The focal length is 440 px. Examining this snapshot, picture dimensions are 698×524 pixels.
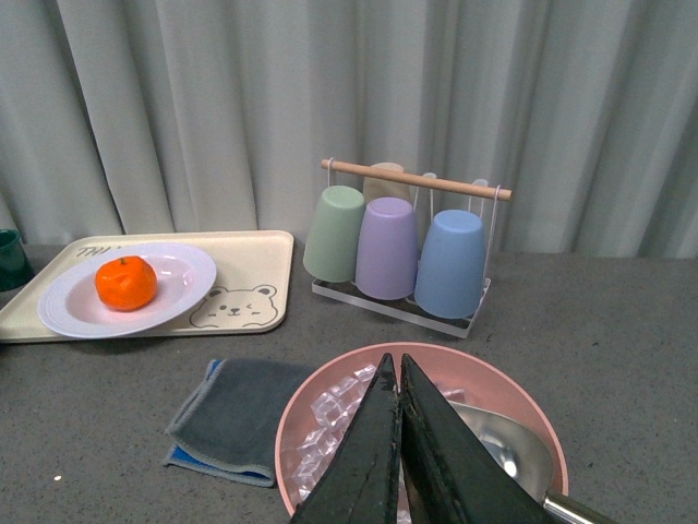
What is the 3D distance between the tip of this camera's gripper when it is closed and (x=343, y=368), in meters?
0.282

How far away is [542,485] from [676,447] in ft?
0.799

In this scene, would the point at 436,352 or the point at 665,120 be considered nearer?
the point at 436,352

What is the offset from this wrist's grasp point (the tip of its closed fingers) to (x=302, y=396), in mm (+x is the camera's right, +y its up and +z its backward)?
(-45, -80, -244)

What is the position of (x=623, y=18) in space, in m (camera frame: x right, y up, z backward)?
(0.352, 0.321, -0.554)

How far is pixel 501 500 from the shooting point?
6.2cm

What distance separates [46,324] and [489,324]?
553 mm

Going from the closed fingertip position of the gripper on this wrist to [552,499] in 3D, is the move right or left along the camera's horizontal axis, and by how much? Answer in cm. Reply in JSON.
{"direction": "right", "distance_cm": 11.2}

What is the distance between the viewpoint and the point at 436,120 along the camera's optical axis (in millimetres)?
666

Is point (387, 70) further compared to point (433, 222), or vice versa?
point (387, 70)

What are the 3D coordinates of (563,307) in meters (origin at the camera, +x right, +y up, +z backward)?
(0.300, -0.056, -0.607)

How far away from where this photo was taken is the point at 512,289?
0.647 meters

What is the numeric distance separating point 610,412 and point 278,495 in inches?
13.52

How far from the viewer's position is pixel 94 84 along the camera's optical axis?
601 mm

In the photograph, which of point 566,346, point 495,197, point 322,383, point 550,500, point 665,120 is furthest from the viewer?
point 665,120

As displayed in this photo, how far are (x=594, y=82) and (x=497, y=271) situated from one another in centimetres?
29.9

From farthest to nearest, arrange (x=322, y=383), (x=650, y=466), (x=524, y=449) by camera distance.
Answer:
(x=650, y=466) > (x=322, y=383) > (x=524, y=449)

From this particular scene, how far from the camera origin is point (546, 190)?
70.5 centimetres

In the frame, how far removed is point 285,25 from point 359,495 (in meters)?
0.629

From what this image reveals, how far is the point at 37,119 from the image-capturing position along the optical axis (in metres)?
0.638

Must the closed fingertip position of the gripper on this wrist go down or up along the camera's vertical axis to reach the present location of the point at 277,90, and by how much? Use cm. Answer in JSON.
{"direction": "up", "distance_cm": 27.6}

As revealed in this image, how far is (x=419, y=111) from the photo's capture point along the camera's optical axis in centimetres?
63.5

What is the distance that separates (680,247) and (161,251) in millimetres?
843

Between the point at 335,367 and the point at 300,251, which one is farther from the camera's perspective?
the point at 300,251

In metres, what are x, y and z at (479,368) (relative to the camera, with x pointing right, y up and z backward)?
(0.108, -0.084, -0.362)

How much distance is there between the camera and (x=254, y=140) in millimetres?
675

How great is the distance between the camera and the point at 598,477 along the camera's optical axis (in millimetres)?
386
